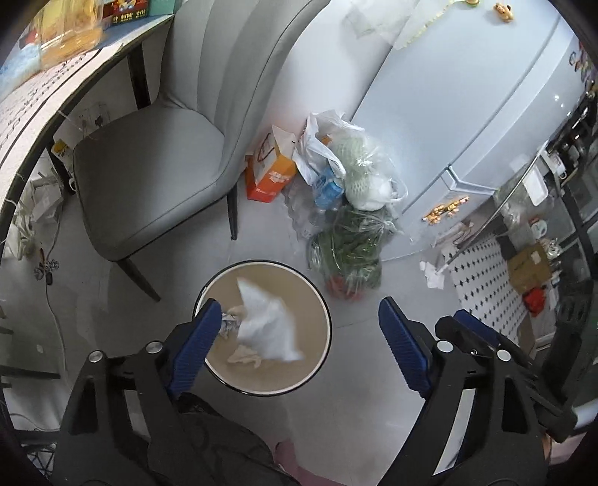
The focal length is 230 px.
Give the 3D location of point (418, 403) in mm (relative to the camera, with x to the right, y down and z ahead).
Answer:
(578, 787, 787)

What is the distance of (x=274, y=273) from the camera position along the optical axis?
437 millimetres

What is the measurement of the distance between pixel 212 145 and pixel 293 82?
453 mm

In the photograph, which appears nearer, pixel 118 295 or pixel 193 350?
pixel 193 350

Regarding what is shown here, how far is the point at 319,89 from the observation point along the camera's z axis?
751 mm

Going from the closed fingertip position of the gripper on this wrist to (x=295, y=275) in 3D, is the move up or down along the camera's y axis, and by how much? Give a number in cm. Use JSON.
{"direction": "down", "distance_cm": 3.0}

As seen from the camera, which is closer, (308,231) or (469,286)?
(308,231)

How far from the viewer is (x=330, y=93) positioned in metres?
0.774

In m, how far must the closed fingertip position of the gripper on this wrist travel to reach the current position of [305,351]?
0.361

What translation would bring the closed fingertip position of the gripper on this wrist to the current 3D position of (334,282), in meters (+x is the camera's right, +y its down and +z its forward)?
(0.132, 0.116, 0.685)

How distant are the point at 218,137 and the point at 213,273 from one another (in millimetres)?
483

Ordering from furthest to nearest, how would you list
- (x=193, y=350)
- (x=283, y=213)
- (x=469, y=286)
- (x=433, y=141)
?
(x=469, y=286), (x=283, y=213), (x=433, y=141), (x=193, y=350)

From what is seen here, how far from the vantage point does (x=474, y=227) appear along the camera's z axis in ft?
3.562

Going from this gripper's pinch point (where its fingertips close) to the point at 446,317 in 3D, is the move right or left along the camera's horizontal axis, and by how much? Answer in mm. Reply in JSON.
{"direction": "right", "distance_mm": 109}

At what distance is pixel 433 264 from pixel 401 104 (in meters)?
0.931

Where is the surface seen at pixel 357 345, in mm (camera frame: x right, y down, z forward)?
(241, 424, 841)

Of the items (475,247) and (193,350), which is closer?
(193,350)

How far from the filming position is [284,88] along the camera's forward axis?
71.6 centimetres

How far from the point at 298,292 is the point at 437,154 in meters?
0.557

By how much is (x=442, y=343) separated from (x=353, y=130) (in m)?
0.745

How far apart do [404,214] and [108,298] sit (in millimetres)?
1104

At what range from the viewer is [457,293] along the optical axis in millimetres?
1162

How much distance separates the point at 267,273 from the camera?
1.443 ft

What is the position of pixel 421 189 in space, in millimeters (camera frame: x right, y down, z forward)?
(389, -160, 638)

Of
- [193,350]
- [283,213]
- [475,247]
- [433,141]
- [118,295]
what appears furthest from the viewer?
[475,247]

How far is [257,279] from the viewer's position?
1.488 feet

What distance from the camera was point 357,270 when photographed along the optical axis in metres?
0.773
